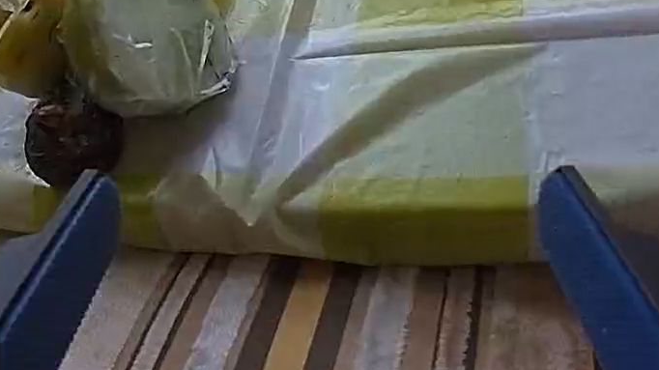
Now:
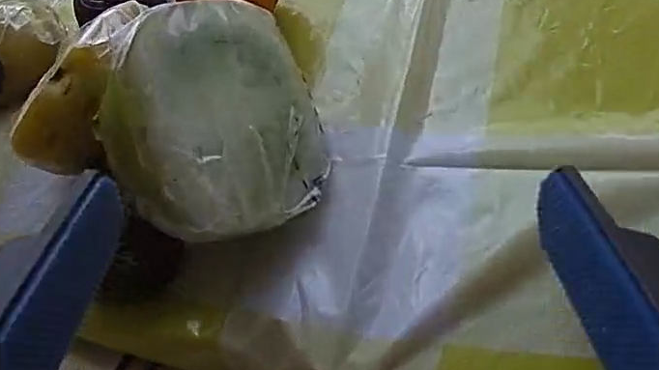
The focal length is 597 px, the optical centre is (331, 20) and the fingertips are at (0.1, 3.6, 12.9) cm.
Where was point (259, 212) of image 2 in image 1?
[181, 90]
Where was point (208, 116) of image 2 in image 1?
[142, 17]
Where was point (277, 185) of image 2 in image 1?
[195, 73]
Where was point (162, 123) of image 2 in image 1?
[109, 19]
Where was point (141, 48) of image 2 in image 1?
out of view
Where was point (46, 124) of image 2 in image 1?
[17, 44]
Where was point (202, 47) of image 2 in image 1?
out of view
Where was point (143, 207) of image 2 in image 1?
[94, 85]
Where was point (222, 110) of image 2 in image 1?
[152, 15]
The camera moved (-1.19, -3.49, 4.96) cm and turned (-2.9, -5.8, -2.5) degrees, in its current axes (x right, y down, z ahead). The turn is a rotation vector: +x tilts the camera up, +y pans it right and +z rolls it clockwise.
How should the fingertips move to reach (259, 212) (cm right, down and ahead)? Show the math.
Match in image 1: (181, 90)
Lens distortion: small
With the camera's turn undone = (181, 90) rotated by (2.9, 5.8, 2.5) degrees = (242, 53)
Parallax in y = 53 - 212 = -159 px
Pixels from centre = 53 - 20 = 33 px
Depth = (focal length * move down - pixels from centre * move ahead) / parallax = (597 * (-3.49) - 33 * 4.96) / (-159) = (-2083.53 - 163.68) / (-159) = -2247.21 / (-159) = 14.1 cm
Right of the camera ~ -1.8 cm
Down from the camera ~ 4.7 cm
From the fingertips = (right, down, depth) - fingertips = (-1.8, 4.7, 14.1) - (0.1, 3.6, 12.9) = (-1.9, 1.1, 1.2) cm
Would closing now pinch that exact spot? maybe
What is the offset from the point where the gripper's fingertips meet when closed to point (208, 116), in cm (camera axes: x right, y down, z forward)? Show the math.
Match in image 1: (142, 17)
Lens distortion: small
With the camera's turn undone = (142, 17) rotated by (2.9, 5.8, 2.5) degrees = (207, -20)
Parallax in y = -20 - 116 = -136 px
Pixels from centre = -20 - 20 = -40 px
Depth = (focal length * move down - pixels from centre * move ahead) / parallax = (597 * (-3.49) - (-40) * 4.96) / (-136) = (-2083.53 - (-198.4)) / (-136) = -1885.13 / (-136) = 13.9 cm
Right of the camera = (x - centre x) * depth / focal length = (208 - 331) * 13.9 / 597 = -2.9 cm
Down from the camera = (y - centre y) * depth / focal length = (116 - 20) * 13.9 / 597 = 2.2 cm
From the fingertips = (right, down, depth) - fingertips = (-2.9, 2.2, 13.9) - (0.1, 3.6, 12.9) = (-3.0, -1.4, 1.0) cm
Would closing now pinch that exact spot? maybe
